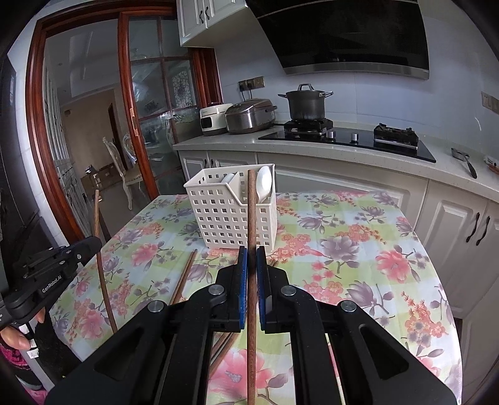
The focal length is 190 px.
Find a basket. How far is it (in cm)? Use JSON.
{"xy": [219, 204], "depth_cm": 32.6}
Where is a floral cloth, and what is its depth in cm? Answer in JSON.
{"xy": [342, 245], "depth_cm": 34.4}
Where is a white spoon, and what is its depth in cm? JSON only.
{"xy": [264, 178], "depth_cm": 33.6}
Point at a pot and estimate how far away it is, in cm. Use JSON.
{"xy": [305, 103], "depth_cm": 80.7}
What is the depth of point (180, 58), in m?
1.247
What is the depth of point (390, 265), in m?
0.271
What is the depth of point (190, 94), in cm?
147.0
